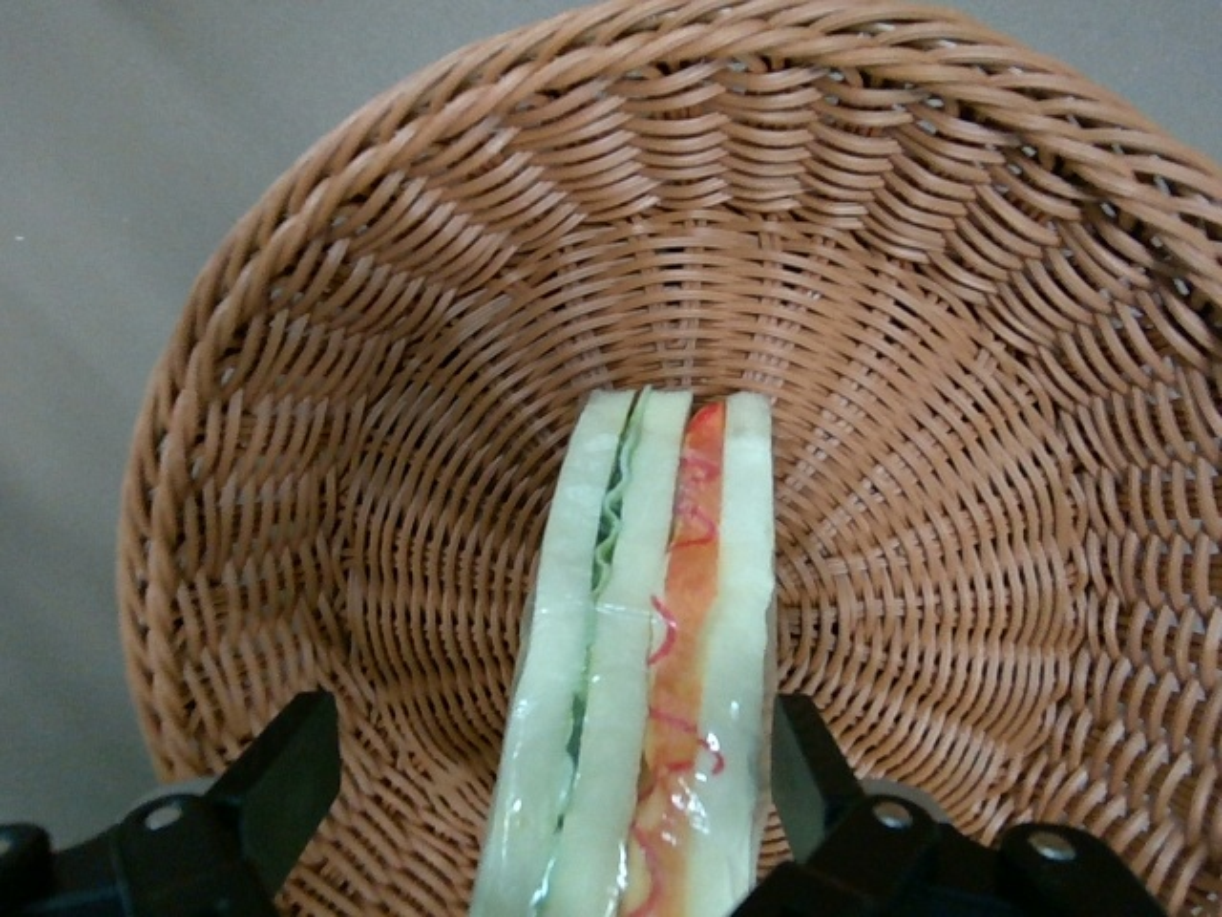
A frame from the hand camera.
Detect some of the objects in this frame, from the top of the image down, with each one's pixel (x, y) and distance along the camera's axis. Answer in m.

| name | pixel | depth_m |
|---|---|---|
| brown wicker basket | [974, 295] | 0.191 |
| wrapped sandwich | [632, 770] | 0.139 |

